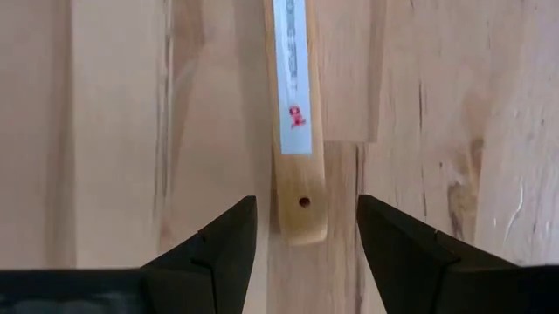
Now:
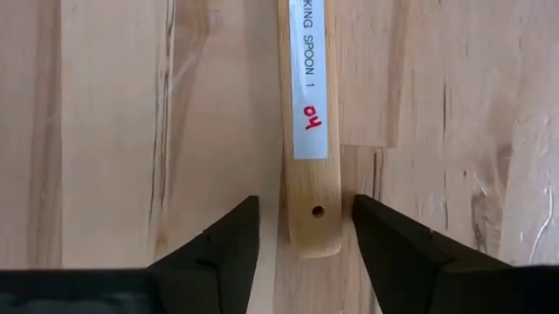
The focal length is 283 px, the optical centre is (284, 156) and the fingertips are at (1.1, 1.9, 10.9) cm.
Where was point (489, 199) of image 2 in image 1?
[464, 188]
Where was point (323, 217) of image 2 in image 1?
[309, 207]
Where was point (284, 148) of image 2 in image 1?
[273, 146]
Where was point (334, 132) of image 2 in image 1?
[318, 129]
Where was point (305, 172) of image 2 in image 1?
[291, 166]
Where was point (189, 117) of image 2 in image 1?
[187, 119]
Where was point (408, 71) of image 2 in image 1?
[386, 70]
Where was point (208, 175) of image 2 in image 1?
[207, 174]
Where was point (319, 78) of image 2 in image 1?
[302, 80]
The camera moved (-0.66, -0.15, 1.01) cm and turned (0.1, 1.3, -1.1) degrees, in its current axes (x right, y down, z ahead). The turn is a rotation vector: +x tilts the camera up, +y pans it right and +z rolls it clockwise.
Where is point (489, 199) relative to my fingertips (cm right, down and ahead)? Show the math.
Same point in image 1: (464, 188)
Lens distortion: small
Corrected for the turn = (464, 188) rotated by (-0.1, -1.3, 1.1) degrees = (455, 191)
Disparity in x = 455 - 489 = -34 px
Pixels from centre = 455 - 284 = 171 px
Depth = (focal length · move right - pixels from centre · move ahead) / disparity = (283 · (-0.66) - 171 · 1.01) / (-34) = (-186.78 - 172.71) / (-34) = -359.49 / (-34) = 10.6 cm
Right of the camera = (x - centre x) · depth / focal length = (489 - 284) · 10.6 / 283 = 7.7 cm
Down from the camera = (y - centre y) · depth / focal length = (199 - 156) · 10.6 / 283 = 1.6 cm
Offset = (right, down, depth) - fingertips = (7.7, 1.6, 10.6) - (1.1, 1.9, 10.9) = (6.6, -0.3, -0.3) cm
Between the fingers? no
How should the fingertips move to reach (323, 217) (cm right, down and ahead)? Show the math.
Same point in image 1: (309, 207)
Lens distortion: small
Corrected for the turn = (309, 207) rotated by (-0.1, -1.3, 1.1) degrees = (302, 208)
Disparity in x = 302 - 323 = -21 px
Pixels from centre = 302 - 284 = 18 px
Depth = (focal length · move right - pixels from centre · move ahead) / disparity = (283 · (-0.66) - 18 · 1.01) / (-21) = (-186.78 - 18.18) / (-21) = -204.96 / (-21) = 9.8 cm
Right of the camera = (x - centre x) · depth / focal length = (323 - 284) · 9.8 / 283 = 1.4 cm
Down from the camera = (y - centre y) · depth / focal length = (217 - 156) · 9.8 / 283 = 2.1 cm
Offset = (right, down, depth) - fingertips = (1.4, 2.1, 9.8) - (1.1, 1.9, 10.9) = (0.3, 0.2, -1.1) cm
Between the fingers? yes
